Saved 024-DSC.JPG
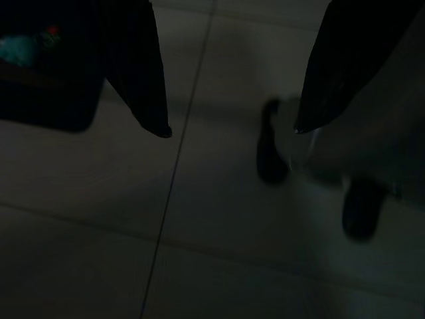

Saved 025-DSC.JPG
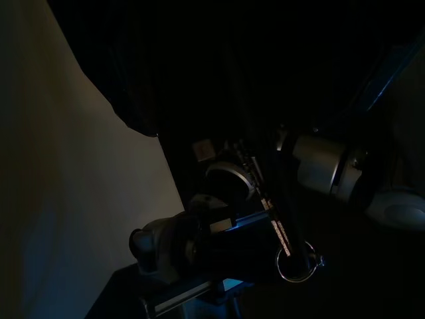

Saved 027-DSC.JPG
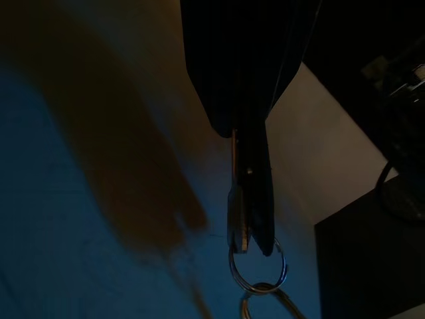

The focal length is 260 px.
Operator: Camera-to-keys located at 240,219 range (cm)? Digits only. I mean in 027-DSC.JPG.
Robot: 7.3
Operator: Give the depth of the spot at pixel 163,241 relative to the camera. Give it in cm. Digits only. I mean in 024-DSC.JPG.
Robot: 59.4
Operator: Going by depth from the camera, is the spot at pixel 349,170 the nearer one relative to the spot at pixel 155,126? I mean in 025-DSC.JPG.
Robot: no
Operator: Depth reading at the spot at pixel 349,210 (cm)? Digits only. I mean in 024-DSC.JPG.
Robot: 57.1
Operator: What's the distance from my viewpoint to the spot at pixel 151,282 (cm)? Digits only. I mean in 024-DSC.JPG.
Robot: 58.5
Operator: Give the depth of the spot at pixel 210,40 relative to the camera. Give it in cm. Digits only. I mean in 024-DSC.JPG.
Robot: 63.3
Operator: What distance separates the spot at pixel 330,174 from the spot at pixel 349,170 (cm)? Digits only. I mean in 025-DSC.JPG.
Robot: 1.9
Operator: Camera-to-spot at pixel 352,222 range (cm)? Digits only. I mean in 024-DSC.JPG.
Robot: 57.0
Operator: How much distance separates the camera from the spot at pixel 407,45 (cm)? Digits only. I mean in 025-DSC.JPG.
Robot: 6.2
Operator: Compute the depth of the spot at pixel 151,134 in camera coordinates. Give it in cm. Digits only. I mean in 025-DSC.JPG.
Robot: 10.2
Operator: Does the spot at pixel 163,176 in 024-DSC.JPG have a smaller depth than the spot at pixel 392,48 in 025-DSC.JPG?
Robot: no
